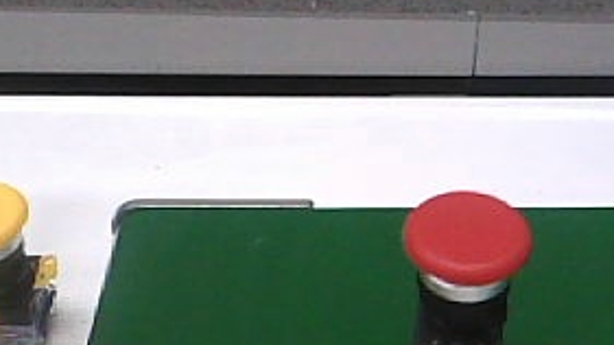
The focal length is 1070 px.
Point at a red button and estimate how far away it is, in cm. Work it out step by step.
Pixel: (462, 236)
Endpoints: (405, 239), (532, 239)
Apparent size = 532 - 405 = 127 px
Physical size ≈ 3.8 cm
Depth = focal length * physical size / apparent size = 1070 * 3.8 / 127 = 32.0 cm
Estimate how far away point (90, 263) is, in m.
0.50
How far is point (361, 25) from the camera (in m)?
0.58
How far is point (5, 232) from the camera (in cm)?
41.5
